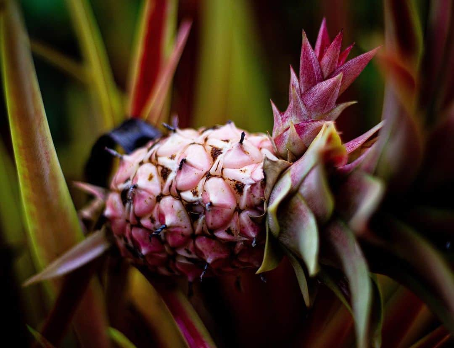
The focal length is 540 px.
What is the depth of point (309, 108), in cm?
27.6
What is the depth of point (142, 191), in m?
0.29
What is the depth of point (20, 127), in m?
0.29
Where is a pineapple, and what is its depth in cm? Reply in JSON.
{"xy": [230, 177], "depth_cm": 27.8}
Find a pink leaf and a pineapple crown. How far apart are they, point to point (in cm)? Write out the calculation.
Pink leaf: at (308, 66), depth ≈ 27.4 cm
Pineapple crown: at (316, 91), depth ≈ 27.1 cm
Gap across the image ≈ 1.4 cm
Depth gap = 27.4 - 27.1 = 0.3 cm
Distance = sqrt(gap across the image^2 + depth gap^2) = sqrt(1.4^2 + 0.3^2) = 1.4 cm
